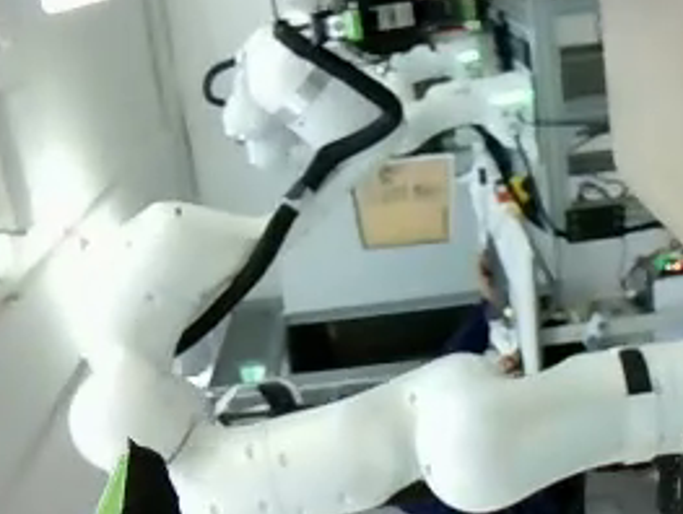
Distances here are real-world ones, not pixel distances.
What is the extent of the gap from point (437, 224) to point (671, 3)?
2.681 metres

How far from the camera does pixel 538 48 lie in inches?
88.15

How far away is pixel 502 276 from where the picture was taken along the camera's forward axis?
9.178 feet

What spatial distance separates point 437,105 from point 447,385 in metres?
1.493

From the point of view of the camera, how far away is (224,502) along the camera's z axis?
84.4 cm

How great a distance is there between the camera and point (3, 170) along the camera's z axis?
11.570ft

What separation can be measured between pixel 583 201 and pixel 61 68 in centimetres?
285.4

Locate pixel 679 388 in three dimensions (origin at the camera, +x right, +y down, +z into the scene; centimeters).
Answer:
(31.1, 12.6, 83.9)

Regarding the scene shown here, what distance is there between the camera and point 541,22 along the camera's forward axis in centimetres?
226.4

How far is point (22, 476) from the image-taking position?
334.7 cm

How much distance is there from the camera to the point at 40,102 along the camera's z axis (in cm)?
397.3

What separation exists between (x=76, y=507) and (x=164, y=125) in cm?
279.8

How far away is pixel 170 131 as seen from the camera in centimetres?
596.5

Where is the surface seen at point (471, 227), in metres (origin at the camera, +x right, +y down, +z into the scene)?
(0.471, -0.106, 3.425)

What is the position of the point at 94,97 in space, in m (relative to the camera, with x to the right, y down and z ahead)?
(-1.276, -0.805, 4.727)

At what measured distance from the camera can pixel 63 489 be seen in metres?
3.699

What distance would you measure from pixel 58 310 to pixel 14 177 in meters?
0.631

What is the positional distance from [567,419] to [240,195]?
547.3cm
